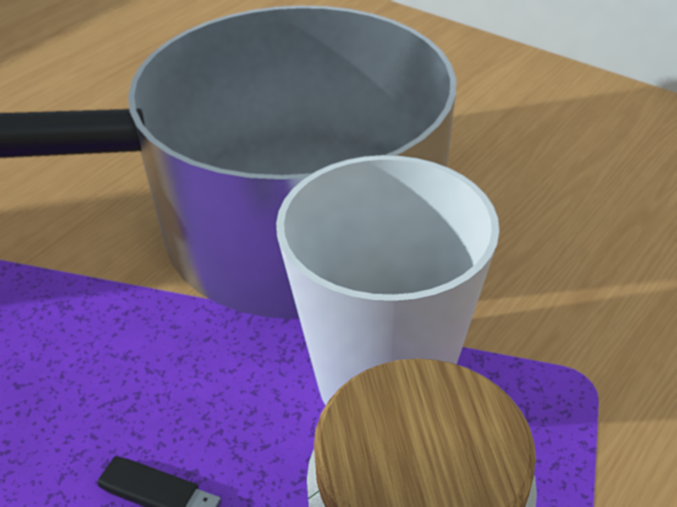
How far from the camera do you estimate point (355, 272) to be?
396 mm

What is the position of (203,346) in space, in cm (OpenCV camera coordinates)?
(-6.9, 4.8, 42.1)

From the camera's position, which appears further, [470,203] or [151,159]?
[151,159]

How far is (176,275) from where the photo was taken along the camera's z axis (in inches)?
18.16

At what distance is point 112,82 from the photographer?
2.019ft

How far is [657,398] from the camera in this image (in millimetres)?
392

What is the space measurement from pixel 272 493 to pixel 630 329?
20.3 centimetres

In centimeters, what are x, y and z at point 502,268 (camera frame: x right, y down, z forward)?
(9.2, 0.8, 46.0)

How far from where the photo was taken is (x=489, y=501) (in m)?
0.218

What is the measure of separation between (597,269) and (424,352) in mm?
170

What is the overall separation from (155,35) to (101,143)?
293 millimetres

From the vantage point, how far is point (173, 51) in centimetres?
46.7

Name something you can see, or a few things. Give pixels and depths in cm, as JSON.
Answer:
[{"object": "pot", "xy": [256, 122], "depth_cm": 53.6}]

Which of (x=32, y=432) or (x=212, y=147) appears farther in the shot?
(x=212, y=147)

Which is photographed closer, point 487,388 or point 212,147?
point 487,388

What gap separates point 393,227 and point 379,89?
15.3 cm

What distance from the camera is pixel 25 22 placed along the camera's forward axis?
2.262 feet

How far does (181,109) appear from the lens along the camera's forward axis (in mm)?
489
